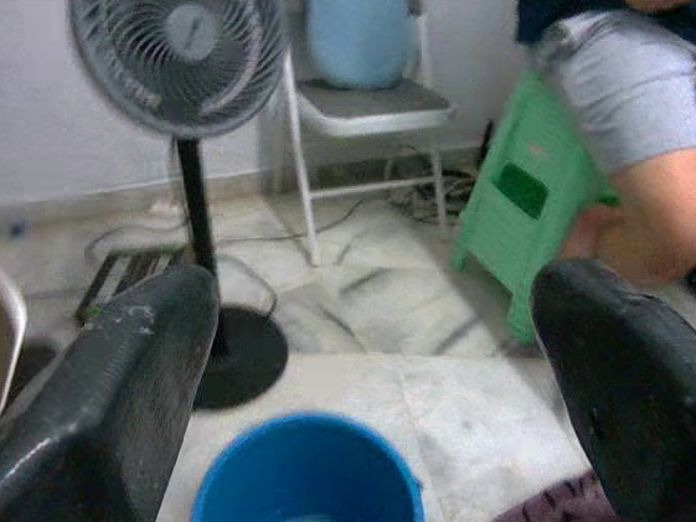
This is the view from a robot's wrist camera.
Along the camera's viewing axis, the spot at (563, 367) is 9.0 cm out.
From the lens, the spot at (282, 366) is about 101.1 cm away.
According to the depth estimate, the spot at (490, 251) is 117.6 cm from the camera.
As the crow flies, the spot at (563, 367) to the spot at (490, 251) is 112.6 cm.
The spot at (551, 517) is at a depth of 58.9 cm.
